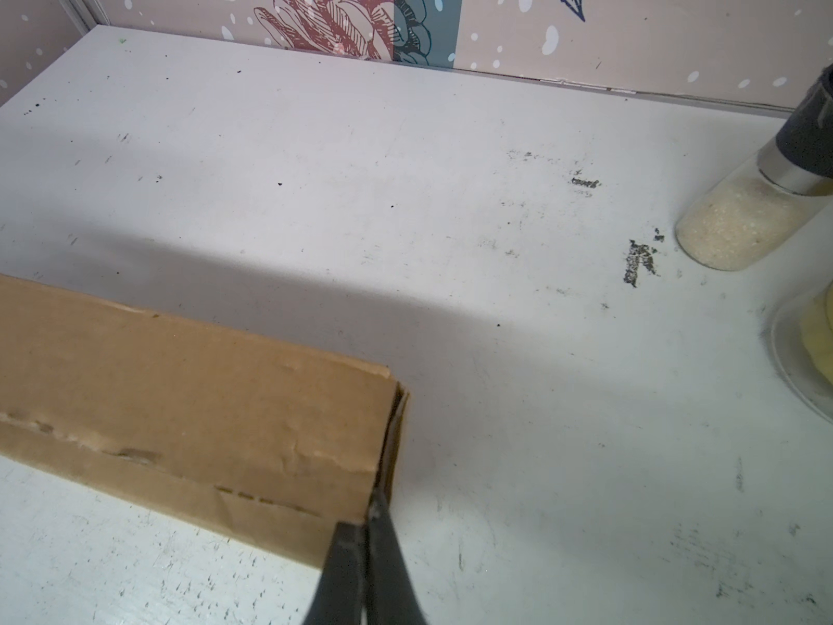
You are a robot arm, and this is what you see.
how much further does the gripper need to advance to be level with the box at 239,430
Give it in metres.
0.007 m

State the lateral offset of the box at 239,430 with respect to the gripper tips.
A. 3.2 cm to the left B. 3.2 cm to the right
A. 3.2 cm to the left

